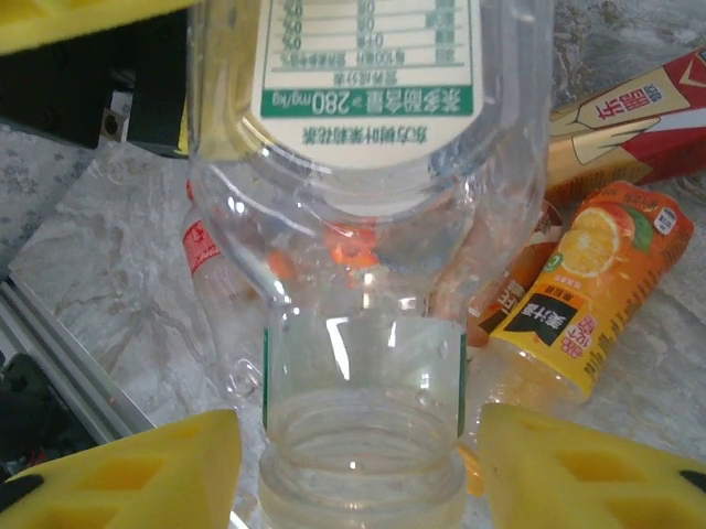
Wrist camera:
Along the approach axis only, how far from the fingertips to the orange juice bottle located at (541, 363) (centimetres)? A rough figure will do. 12 cm
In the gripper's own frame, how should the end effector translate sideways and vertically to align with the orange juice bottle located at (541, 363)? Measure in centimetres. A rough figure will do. Right by 10 cm, down by 8 cm
